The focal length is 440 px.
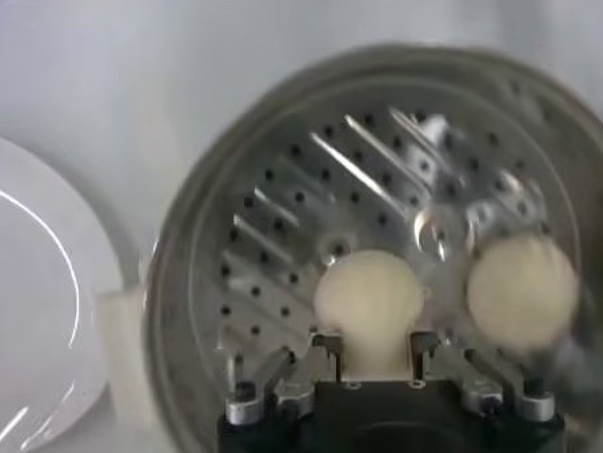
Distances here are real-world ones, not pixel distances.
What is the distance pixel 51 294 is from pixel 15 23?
242 millimetres

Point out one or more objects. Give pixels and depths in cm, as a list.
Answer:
- perforated floor (312, 186): 29.5 cm

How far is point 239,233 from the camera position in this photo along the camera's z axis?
0.299 meters

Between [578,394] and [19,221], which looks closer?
[578,394]

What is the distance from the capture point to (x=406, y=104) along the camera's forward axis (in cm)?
28.9

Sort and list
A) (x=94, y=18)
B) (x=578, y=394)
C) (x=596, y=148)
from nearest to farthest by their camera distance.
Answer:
1. (x=596, y=148)
2. (x=578, y=394)
3. (x=94, y=18)

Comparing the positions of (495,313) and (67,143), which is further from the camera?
(67,143)

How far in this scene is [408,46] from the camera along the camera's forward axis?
0.212 m

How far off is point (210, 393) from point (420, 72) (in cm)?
24.9

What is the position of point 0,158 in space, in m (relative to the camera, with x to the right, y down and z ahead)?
(-0.260, -0.059, 0.417)

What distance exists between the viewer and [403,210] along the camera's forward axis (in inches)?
11.69

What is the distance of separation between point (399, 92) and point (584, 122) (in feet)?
0.375

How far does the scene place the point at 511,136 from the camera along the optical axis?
0.942 feet

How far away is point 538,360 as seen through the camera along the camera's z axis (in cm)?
29.7

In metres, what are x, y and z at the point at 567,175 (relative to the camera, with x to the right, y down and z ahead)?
(0.176, -0.034, 0.271)

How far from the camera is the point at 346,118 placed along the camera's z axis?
0.290m

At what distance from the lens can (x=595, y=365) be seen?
0.271m

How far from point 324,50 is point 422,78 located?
6.69 inches
